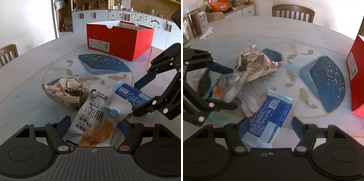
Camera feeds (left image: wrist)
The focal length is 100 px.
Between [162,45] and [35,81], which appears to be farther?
[162,45]

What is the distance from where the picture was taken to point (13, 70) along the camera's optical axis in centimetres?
33.8

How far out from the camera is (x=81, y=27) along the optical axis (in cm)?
224.6

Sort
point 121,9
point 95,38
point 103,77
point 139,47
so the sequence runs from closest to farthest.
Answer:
point 103,77 → point 139,47 → point 95,38 → point 121,9

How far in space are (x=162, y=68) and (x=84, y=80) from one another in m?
0.15

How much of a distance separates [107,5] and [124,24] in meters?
1.90

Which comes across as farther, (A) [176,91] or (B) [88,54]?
(B) [88,54]

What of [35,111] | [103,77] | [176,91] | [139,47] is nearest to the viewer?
[176,91]

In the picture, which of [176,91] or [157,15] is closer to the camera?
[176,91]

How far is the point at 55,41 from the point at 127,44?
0.44m

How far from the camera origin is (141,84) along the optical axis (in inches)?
7.99

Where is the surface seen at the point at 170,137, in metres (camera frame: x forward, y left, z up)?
(0.060, -0.065, -0.038)

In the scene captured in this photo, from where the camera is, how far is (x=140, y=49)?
336 mm

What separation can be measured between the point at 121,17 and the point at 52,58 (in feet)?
6.48

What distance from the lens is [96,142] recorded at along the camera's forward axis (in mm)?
128

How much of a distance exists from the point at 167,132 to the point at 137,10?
2430 millimetres

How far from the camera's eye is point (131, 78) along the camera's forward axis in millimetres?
254

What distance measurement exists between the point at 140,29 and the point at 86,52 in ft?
1.13

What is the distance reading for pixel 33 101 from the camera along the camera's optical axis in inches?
8.24

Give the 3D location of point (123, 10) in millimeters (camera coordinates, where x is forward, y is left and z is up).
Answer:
(1503, -620, 1571)

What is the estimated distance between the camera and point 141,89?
0.22m

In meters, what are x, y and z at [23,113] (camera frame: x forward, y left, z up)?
(0.184, 0.142, -0.048)

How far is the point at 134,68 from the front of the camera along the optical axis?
0.945 feet
